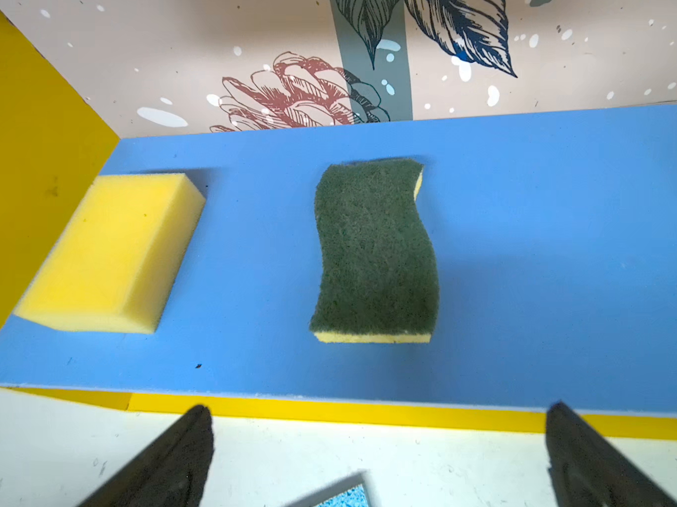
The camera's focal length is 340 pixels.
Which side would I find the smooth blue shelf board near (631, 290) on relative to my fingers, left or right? I'm going with right.
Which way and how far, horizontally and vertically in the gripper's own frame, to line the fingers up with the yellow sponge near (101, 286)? The sideways and vertical offset from the gripper's axis to the yellow sponge near (101, 286) is 16.6 cm left and 2.8 cm down.
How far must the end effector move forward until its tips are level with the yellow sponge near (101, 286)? 9.9 cm ahead.
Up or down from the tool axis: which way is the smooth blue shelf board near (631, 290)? To aim directly at the smooth blue shelf board near (631, 290), the end effector must shift, in its own frame, down.
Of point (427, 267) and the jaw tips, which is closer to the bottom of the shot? The jaw tips are nearer the bottom of the shot than point (427, 267).
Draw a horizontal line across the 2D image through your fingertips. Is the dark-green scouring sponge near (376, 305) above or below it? The dark-green scouring sponge near (376, 305) appears above the fingertips in the 2D image.
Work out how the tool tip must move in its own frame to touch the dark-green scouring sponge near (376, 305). The gripper should go 0.3 cm left, 2.7 cm down and 8.3 cm forward.
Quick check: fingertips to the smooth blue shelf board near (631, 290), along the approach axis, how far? The smooth blue shelf board near (631, 290): 9.3 cm.
